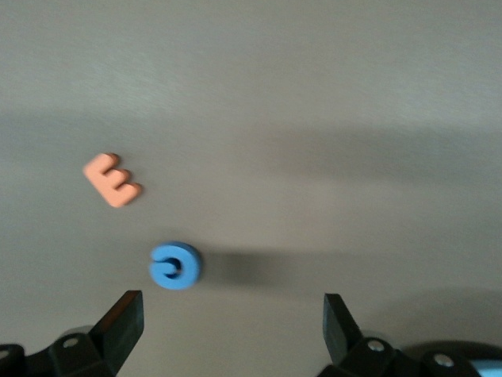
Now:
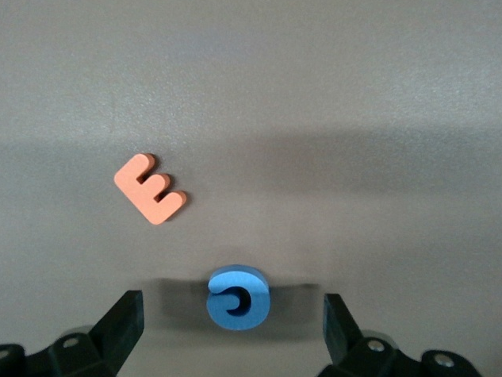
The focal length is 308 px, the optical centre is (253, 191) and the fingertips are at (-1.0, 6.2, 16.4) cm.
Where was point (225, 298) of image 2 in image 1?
[163, 265]
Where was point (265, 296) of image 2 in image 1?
[194, 266]
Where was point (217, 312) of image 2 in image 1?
[157, 274]
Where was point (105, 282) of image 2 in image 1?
[67, 248]
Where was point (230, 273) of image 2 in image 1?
[169, 247]
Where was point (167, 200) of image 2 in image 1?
[125, 190]
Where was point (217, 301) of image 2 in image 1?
[157, 267]
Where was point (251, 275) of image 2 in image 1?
[184, 250]
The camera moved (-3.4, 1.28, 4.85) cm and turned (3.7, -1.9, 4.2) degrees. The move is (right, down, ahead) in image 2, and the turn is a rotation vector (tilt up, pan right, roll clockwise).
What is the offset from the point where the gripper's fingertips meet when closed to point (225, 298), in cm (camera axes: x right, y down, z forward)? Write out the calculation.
Match in image 1: (163, 265)
Lens distortion: small
With the camera's turn undone = (163, 265) rotated by (-3.7, 1.9, -4.2) degrees = (179, 292)
Parallax in x = 179 - 225 = -46 px
Pixels from centre = 179 - 253 = -74 px
Depth = (focal length * move right - pixels from centre * move ahead) / parallax = (308 * (-3.4) - (-74) * 4.85) / (-46) = (-1047.2 - (-358.9)) / (-46) = -688.3 / (-46) = 15.0 cm
Right of the camera = (x - centre x) * depth / focal length = (225 - 253) * 15.0 / 308 = -1.4 cm
Down from the camera = (y - centre y) * depth / focal length = (298 - 191) * 15.0 / 308 = 5.2 cm
From the fingertips = (right, down, depth) - fingertips = (-1.4, 5.2, 15.0) - (-1.0, 6.2, 16.4) = (-0.4, -1.0, -1.4) cm
Would closing now pinch that exact spot? maybe
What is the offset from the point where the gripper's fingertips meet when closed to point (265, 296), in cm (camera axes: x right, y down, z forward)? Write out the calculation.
Match in image 1: (194, 266)
Lens distortion: small
With the camera's turn undone = (194, 266) rotated by (-3.7, 1.9, -4.2) degrees = (210, 291)
Parallax in x = 210 - 265 = -55 px
Pixels from centre = 210 - 253 = -43 px
Depth = (focal length * move right - pixels from centre * move ahead) / parallax = (308 * (-3.4) - (-43) * 4.85) / (-55) = (-1047.2 - (-208.55)) / (-55) = -838.65 / (-55) = 15.2 cm
Right of the camera = (x - centre x) * depth / focal length = (265 - 253) * 15.2 / 308 = 0.6 cm
Down from the camera = (y - centre y) * depth / focal length = (296 - 191) * 15.2 / 308 = 5.2 cm
From the fingertips = (right, down, depth) - fingertips = (0.6, 5.2, 15.2) - (-1.0, 6.2, 16.4) = (1.6, -1.0, -1.2) cm
Would closing now pinch that exact spot? maybe
